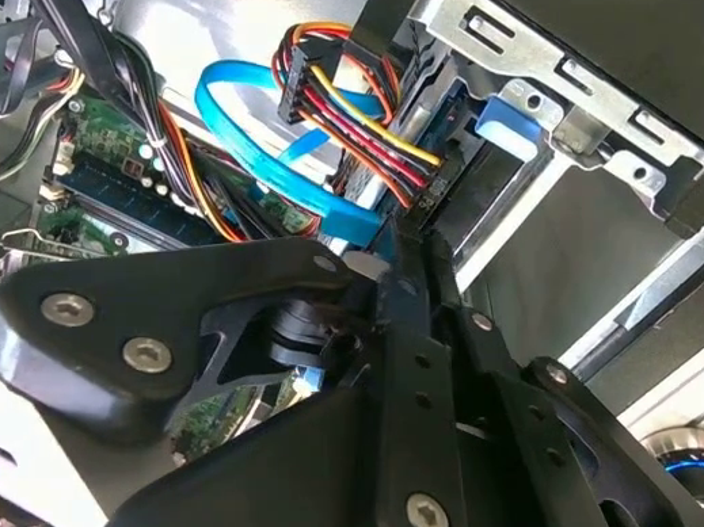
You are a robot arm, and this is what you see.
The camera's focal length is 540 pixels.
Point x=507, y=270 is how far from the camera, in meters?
0.287
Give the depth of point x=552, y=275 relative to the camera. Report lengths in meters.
0.241
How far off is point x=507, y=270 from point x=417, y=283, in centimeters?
17.4
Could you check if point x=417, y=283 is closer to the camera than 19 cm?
yes
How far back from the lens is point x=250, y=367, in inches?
4.2
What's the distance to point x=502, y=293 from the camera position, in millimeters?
281
